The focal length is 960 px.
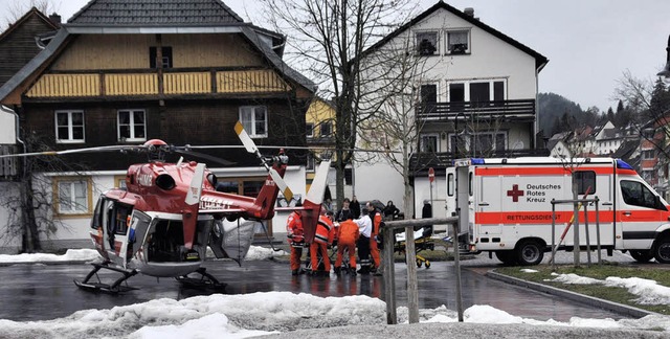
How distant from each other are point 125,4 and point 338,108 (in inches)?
534

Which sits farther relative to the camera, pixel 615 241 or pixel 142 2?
pixel 142 2

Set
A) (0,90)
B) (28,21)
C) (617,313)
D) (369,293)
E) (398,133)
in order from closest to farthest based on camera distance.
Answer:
(617,313) → (369,293) → (398,133) → (0,90) → (28,21)

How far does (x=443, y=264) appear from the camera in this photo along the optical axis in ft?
92.8

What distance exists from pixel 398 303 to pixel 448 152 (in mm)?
31121

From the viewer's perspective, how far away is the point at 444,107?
48031 millimetres

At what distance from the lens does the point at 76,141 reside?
37.8m

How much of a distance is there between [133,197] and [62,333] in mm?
6625

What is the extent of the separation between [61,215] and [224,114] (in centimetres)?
753

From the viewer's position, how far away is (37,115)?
37.4m

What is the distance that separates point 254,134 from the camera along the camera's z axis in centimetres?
3809

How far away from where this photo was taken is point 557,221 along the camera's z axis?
25781mm

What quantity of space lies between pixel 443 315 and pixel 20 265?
18387 mm

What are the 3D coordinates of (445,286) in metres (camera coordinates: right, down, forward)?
(2.44, 2.58, 21.17)

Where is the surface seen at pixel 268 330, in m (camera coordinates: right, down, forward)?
(-1.00, 2.42, 14.47)

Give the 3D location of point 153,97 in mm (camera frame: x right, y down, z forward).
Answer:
(-7081, -2796, 37406)

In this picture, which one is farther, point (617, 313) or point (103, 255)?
point (103, 255)

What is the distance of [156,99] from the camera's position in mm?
37656

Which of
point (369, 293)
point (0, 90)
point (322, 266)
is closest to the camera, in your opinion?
point (369, 293)

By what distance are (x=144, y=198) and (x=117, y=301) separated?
2366 mm

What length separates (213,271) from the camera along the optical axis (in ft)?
86.6

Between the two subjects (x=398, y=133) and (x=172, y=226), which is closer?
(x=172, y=226)

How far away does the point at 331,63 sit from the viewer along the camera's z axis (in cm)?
2934
